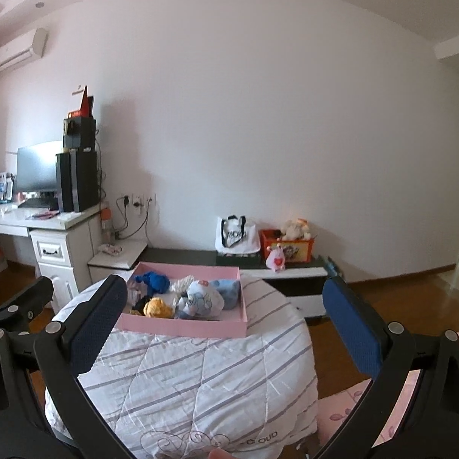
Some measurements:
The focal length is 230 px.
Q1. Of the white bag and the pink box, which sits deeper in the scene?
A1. white bag

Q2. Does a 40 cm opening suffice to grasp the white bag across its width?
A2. Yes.

